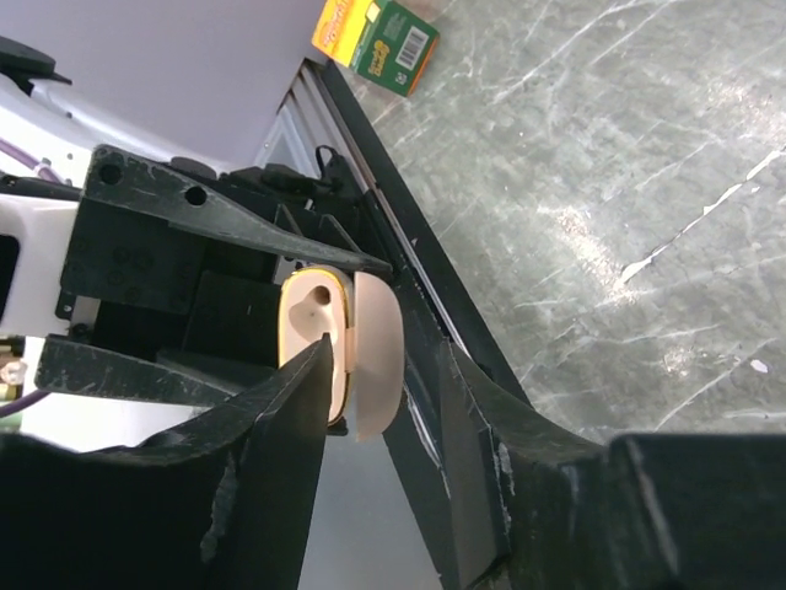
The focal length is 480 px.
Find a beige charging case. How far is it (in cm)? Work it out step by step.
Position in the image: (359, 310)
Edge pixels: (340, 272), (340, 417)
Span in pixels = 417 − 272 = 145 px
Actual span ≈ 4.6 cm
Distance from the camera = focal length × actual span / span in pixels = 480 × 4.6 / 145 = 15.2 cm
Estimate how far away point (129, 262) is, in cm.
20.0
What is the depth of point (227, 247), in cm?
22.5
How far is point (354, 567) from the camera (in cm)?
48.1
